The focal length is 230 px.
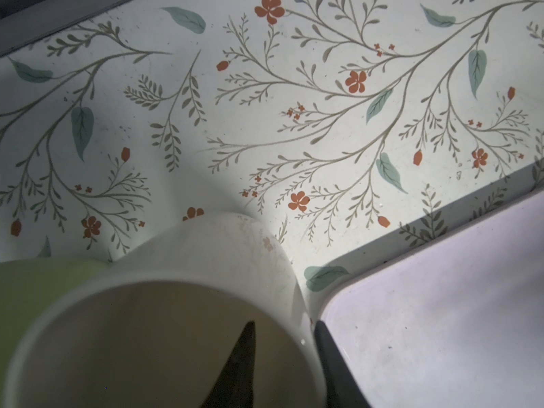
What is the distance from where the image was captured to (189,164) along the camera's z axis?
0.164 meters

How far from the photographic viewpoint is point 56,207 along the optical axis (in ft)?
0.543

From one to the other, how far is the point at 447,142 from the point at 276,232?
14.0cm

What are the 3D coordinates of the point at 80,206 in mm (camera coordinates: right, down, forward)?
(-131, 2, 165)

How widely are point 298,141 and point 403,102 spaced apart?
0.081 m

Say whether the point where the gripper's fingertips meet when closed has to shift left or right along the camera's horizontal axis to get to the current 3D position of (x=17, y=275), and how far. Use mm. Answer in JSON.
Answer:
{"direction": "left", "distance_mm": 117}

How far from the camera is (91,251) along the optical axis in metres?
0.166

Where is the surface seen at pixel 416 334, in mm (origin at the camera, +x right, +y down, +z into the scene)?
(107, 90, 163)

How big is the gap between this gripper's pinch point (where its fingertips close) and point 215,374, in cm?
4.3

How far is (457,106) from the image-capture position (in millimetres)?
161

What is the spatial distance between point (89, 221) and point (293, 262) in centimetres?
14.4

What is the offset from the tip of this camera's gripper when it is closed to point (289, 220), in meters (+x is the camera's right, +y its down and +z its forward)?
(0.008, -0.040, 0.071)

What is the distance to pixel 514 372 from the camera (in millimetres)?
164

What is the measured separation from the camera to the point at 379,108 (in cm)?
16.2

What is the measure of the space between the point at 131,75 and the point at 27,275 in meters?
0.124

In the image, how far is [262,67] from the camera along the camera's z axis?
161 mm

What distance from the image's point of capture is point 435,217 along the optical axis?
16.3 cm

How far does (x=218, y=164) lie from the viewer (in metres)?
0.164

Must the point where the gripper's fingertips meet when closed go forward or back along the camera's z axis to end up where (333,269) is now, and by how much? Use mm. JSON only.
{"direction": "forward", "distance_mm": 71}

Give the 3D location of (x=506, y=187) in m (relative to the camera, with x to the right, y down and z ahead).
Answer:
(0.177, -0.011, 0.163)

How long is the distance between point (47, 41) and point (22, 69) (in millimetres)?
24

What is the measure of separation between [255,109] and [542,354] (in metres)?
0.276
